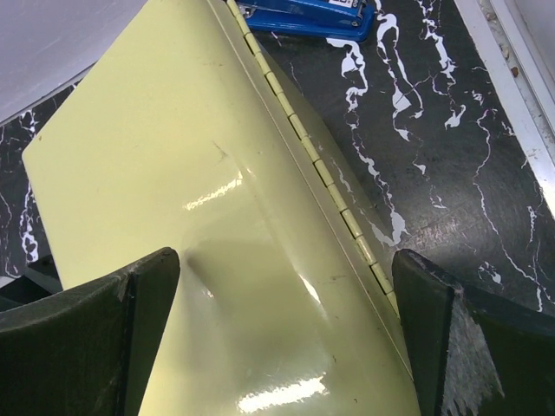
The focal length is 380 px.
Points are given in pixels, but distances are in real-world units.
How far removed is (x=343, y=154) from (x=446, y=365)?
258 millimetres

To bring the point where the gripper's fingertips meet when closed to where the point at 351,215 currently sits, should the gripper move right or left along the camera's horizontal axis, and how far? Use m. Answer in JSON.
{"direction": "right", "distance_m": 0.029}

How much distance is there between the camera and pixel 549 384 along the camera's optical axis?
56 mm

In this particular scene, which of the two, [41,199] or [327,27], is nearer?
[41,199]

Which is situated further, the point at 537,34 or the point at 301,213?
the point at 537,34

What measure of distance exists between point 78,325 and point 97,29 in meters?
0.46

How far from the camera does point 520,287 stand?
270mm

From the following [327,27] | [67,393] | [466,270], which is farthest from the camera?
[327,27]

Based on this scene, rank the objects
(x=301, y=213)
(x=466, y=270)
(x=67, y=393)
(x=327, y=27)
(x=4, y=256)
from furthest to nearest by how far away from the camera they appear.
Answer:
(x=4, y=256) > (x=327, y=27) > (x=466, y=270) > (x=301, y=213) > (x=67, y=393)

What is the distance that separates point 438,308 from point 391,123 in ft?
0.83

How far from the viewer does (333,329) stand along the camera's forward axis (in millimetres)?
131

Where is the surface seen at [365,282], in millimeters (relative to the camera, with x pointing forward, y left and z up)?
(142, -34, -28)

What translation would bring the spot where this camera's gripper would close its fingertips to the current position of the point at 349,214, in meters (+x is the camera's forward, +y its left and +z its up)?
(0.009, -0.029, 0.016)

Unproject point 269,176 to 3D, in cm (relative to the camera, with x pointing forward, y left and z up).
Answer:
(14.7, 0.3, 1.2)

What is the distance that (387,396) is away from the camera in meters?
0.12

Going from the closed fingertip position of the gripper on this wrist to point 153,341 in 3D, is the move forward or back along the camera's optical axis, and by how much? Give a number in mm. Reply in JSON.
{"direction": "back", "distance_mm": 22}

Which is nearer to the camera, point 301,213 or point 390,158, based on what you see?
point 301,213

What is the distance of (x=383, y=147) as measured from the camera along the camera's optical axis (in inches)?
12.76

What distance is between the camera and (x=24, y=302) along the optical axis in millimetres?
285

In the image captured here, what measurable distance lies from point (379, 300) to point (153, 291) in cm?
8.2

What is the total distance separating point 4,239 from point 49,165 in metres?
0.37

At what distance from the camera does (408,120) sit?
31.9 centimetres

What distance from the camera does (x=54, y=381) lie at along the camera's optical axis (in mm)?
76

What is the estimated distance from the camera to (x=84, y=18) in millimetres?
433

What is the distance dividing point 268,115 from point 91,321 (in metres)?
0.10

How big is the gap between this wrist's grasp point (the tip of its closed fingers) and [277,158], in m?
0.04

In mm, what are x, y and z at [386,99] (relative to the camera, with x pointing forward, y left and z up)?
(328, -97, 96)
